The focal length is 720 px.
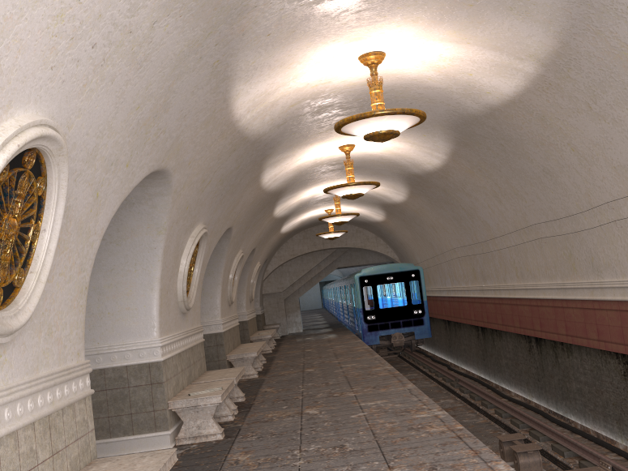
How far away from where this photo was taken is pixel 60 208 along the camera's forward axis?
4438 mm

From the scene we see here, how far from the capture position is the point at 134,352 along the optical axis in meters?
8.19

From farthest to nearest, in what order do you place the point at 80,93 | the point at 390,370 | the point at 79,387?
the point at 390,370 → the point at 79,387 → the point at 80,93

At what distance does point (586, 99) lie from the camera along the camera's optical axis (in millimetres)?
7270

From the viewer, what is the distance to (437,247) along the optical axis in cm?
1909

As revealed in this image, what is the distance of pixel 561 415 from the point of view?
11.6 metres

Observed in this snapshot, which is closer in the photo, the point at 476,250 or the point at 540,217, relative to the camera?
the point at 540,217

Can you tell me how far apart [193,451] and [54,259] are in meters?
3.67

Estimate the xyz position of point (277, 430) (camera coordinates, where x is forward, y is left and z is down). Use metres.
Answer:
(8.35, 0.42, 2.26)

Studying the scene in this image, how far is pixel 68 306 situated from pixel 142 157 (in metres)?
1.47

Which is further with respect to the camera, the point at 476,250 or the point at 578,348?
the point at 476,250

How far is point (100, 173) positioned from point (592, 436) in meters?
7.90

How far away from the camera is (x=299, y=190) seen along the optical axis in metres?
16.2

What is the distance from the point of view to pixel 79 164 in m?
4.76

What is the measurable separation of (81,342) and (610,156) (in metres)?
5.75

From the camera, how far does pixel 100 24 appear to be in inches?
158

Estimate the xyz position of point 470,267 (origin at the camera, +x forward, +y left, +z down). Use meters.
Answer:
(16.40, -3.60, 0.73)

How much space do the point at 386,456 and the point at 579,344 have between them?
5.12m

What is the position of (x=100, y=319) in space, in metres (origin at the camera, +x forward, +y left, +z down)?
(8.21, 2.40, 0.95)

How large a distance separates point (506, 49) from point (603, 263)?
345 cm

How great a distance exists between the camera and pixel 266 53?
6.59m

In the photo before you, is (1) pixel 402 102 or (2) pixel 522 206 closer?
(1) pixel 402 102

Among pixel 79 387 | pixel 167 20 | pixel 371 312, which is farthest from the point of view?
pixel 371 312
